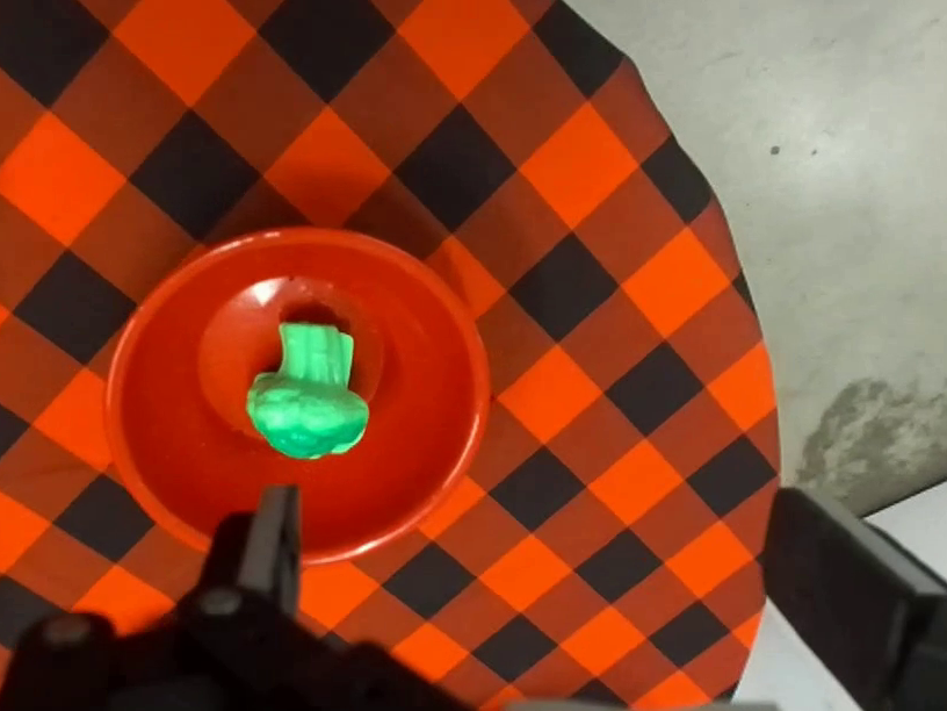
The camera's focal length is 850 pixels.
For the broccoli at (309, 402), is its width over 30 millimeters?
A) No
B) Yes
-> B
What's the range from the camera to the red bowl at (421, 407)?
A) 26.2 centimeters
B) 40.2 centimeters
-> B
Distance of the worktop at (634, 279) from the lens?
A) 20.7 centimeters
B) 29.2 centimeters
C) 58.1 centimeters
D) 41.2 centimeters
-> D
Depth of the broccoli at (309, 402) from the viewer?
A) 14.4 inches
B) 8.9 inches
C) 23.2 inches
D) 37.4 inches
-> A
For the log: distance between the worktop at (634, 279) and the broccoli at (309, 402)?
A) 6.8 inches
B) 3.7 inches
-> A
